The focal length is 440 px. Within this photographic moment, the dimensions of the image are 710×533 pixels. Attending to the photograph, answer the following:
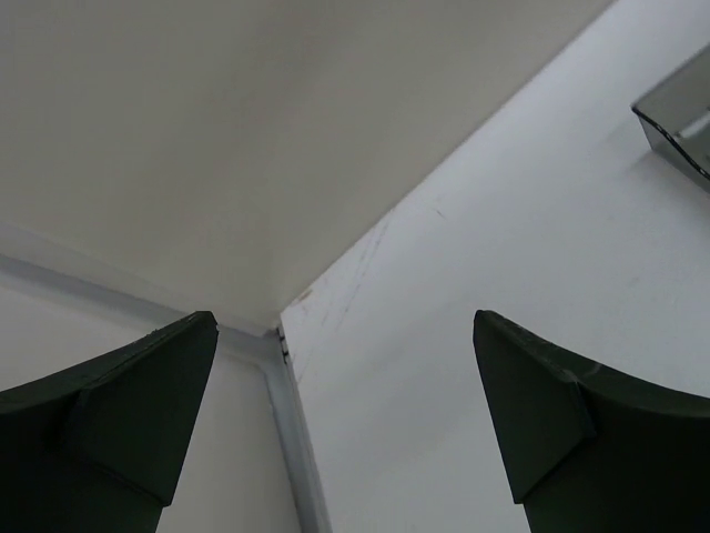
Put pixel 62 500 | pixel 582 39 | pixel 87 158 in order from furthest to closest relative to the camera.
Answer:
pixel 582 39
pixel 87 158
pixel 62 500

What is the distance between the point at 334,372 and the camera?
21.77 inches

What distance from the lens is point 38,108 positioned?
15.28 inches

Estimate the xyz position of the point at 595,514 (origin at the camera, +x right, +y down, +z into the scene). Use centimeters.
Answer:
(4.2, 4.3, 7.6)

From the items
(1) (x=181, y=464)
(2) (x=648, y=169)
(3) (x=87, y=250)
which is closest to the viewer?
(1) (x=181, y=464)

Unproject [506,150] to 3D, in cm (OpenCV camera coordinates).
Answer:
(16.9, -13.9, 49.2)

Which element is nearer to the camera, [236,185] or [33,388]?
[33,388]

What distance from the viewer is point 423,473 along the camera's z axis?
1.400ft

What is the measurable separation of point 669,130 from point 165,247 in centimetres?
54.9

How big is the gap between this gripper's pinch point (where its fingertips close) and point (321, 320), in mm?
459

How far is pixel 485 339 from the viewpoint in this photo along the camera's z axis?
0.448 ft

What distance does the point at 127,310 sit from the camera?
23.49 inches

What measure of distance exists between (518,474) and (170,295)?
0.582 metres

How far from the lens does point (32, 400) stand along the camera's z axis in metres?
0.076

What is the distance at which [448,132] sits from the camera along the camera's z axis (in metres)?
0.541

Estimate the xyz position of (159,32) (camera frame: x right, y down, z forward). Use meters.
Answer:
(-0.174, -0.210, 0.376)

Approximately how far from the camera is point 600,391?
7.7cm

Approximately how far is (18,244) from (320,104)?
369mm

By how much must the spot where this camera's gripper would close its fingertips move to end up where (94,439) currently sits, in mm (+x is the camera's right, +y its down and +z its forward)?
(-46, 16, -66)

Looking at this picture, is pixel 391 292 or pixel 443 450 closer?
pixel 443 450

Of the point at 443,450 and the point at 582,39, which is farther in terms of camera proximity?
the point at 582,39

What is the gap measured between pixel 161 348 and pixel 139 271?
500mm

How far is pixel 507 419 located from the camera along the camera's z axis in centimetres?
11.7

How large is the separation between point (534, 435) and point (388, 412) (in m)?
0.397

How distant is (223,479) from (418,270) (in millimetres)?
358

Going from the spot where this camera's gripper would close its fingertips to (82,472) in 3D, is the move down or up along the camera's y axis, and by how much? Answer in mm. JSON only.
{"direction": "down", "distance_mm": 21}

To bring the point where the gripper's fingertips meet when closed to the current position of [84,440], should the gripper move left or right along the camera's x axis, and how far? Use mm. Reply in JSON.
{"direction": "left", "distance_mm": 46}
